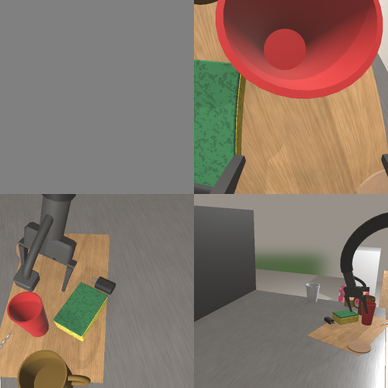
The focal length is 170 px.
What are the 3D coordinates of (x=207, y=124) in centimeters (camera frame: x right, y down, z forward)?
(-6.7, 2.2, 12.0)

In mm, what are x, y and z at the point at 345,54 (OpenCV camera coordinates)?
(27, -21, 79)

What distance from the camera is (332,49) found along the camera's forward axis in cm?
9.7

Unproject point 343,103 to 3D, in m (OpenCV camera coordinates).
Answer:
(0.057, 0.007, 0.172)

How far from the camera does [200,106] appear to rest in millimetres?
117

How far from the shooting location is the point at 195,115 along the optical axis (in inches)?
4.63

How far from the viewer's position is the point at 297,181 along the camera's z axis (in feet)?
0.584

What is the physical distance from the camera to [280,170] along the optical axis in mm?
174

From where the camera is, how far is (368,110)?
0.176 metres

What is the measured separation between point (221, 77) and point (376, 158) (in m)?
0.201

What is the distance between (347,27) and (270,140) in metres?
0.130

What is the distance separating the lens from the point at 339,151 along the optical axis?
179mm

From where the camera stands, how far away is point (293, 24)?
0.139 m

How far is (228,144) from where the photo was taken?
124 mm
